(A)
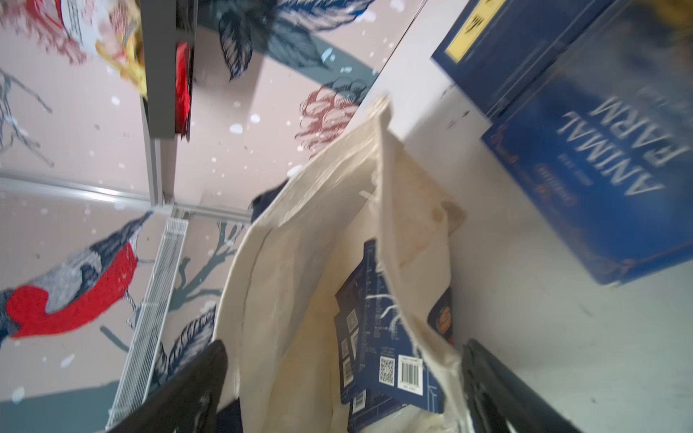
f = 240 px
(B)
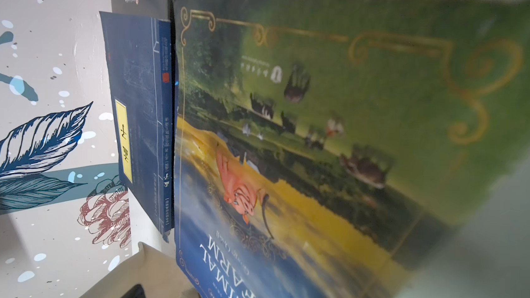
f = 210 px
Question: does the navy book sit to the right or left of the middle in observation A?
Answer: right

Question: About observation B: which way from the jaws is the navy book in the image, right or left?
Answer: left

